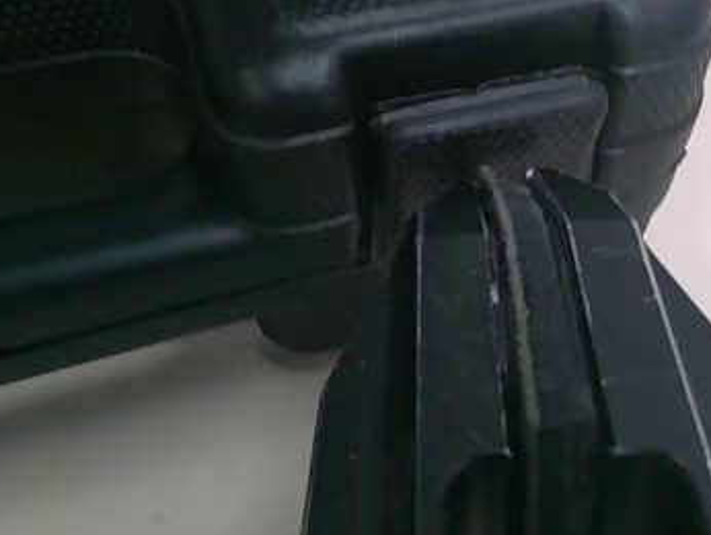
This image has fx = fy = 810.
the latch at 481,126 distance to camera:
4 in
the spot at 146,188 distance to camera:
4 in
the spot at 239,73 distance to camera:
3 in
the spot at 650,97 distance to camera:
4 in
